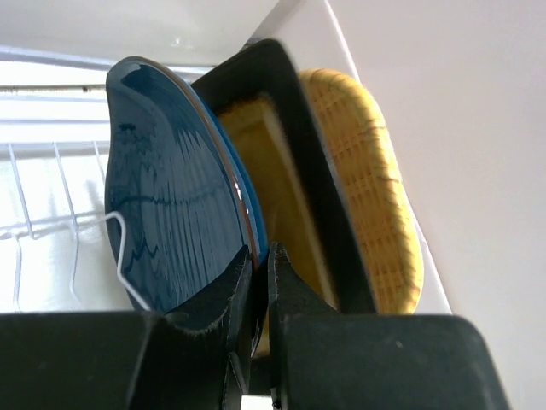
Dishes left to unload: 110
Which is farther out, the round orange plate at pixel (372, 196) or the square black-rimmed yellow plate at pixel (294, 162)?
Answer: The round orange plate.
distance from the dark blue leaf-shaped plate at pixel (175, 196) to the square black-rimmed yellow plate at pixel (294, 162) in inches?
Answer: 2.6 inches.
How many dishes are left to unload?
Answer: 110 dishes
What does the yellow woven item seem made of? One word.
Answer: Wicker
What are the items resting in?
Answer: A white wire rack
Report the point-to-point distance between the spot at pixel (451, 114) and the round orange plate at pixel (372, 196). Answer in inches.
Answer: 6.8 inches.
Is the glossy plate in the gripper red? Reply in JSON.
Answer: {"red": false, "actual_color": "blue"}
